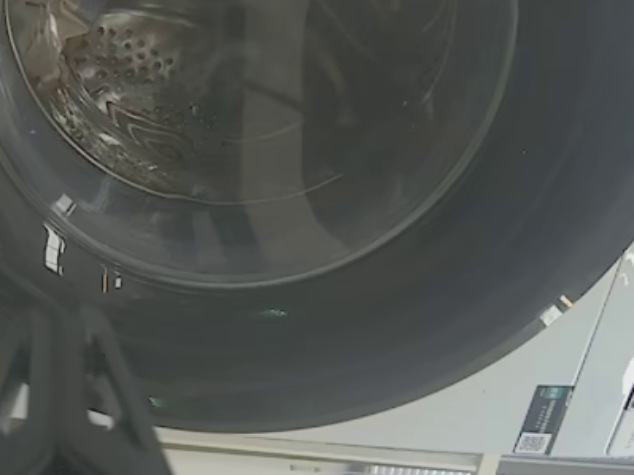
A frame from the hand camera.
By my estimate, the point at (631, 62) is 40.8 centimetres from the camera.
The Euclidean distance from the point at (309, 270) to the point at (604, 350) measures 19.5 centimetres.
From the viewpoint, the point at (604, 350) is farther than the point at (390, 254) by approximately 7.8 centimetres.
The camera's distance to the point at (309, 270) comes out to 47.6 centimetres.
The depth at the point at (436, 223) is 46.6 centimetres.
The distance from the point at (631, 62) to the point at (390, 254) is 15.0 centimetres.
